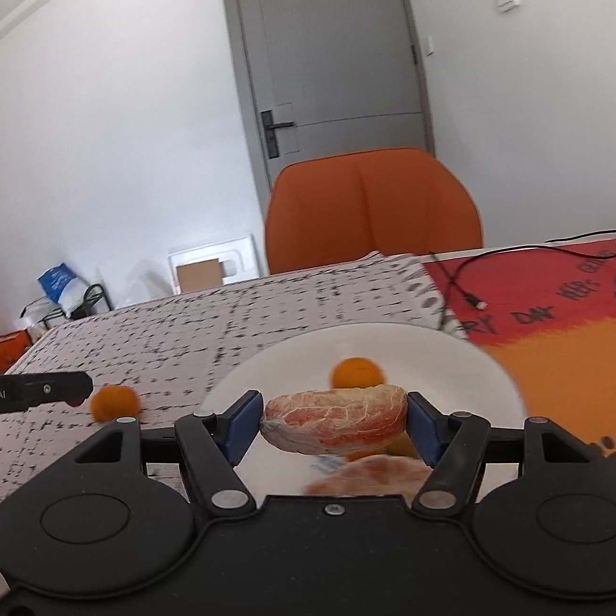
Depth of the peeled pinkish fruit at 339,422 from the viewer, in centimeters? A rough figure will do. 11
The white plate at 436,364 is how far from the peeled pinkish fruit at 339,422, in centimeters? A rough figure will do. 15
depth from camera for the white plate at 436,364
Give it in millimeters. 245
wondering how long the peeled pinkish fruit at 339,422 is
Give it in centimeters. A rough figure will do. 5
